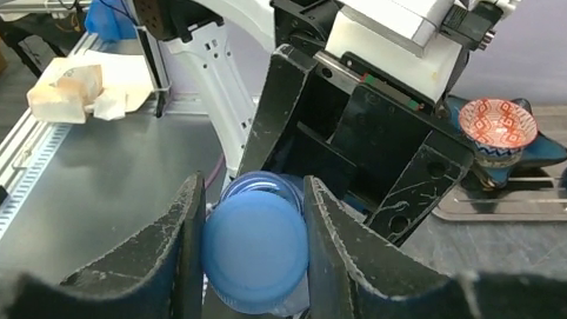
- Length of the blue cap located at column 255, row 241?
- 3.0 centimetres
